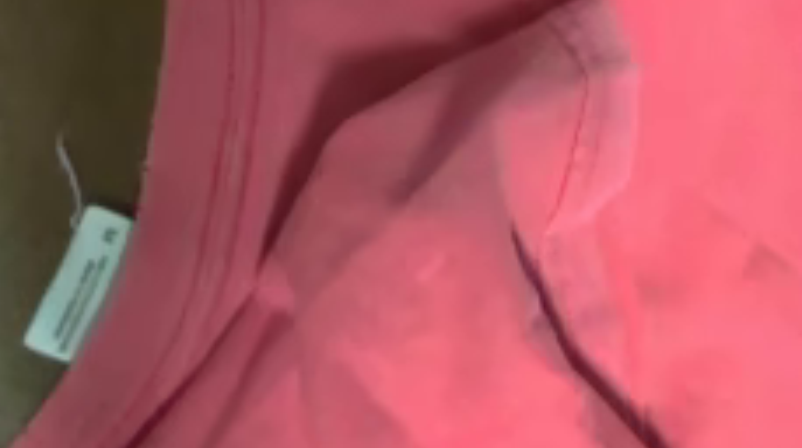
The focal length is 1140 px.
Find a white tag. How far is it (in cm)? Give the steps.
Pixel: (54, 337)
Edges: (45, 356), (114, 214)
Size in pixels = √((114 − 45)² + (356 − 214)²) = 158 px
Physical size ≈ 3.3 cm
Depth = focal length × physical size / size in pixels = 1140 × 3.3 / 158 = 23.8 cm
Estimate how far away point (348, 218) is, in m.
0.270
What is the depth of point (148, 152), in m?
0.253
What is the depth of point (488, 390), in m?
0.283
